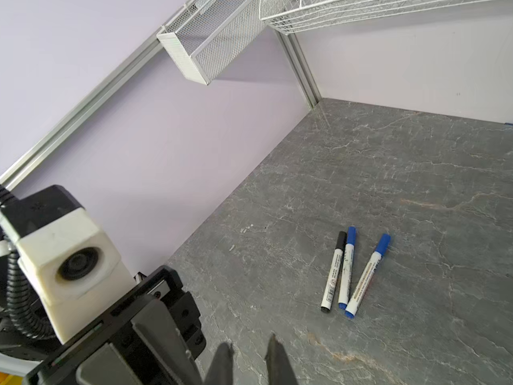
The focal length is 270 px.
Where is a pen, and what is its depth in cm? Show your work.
Location: (383, 243)
Edge pixels: (347, 317), (387, 234)
Apparent size = sqrt((387 - 347)^2 + (317 - 234)^2) = 92 px
Physical size: about 14.0 cm
Depth = focal length * physical size / apparent size = 270 * 14.0 / 92 = 41.1 cm
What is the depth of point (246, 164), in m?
0.798
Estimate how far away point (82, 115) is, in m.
0.571
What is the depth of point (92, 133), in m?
0.606
